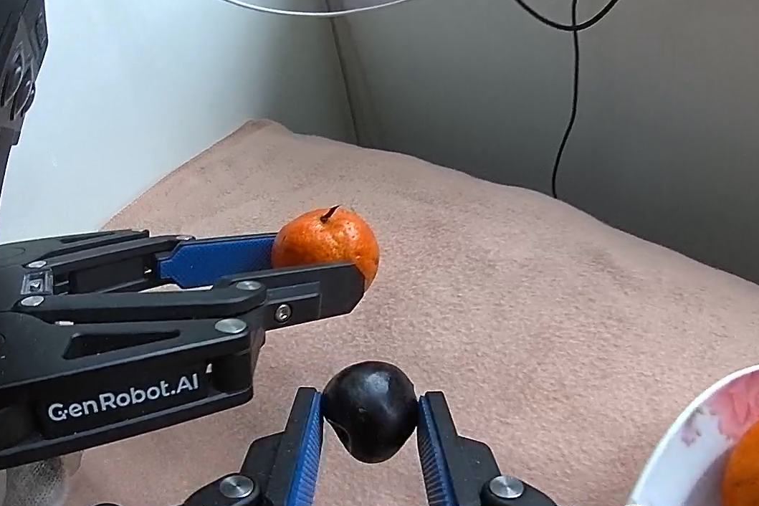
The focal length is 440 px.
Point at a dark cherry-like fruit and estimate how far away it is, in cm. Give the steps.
Location: (368, 403)
Opposite edges: (345, 369), (401, 446)
Apparent size = sqrt((401 - 345)^2 + (446 - 369)^2) = 95 px
True size: about 2.5 cm
Distance = focal length * true size / apparent size = 440 * 2.5 / 95 = 11.6 cm
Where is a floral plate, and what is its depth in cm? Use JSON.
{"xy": [678, 487], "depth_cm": 11.6}
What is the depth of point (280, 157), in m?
0.344
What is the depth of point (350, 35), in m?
0.427
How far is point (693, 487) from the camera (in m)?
0.117
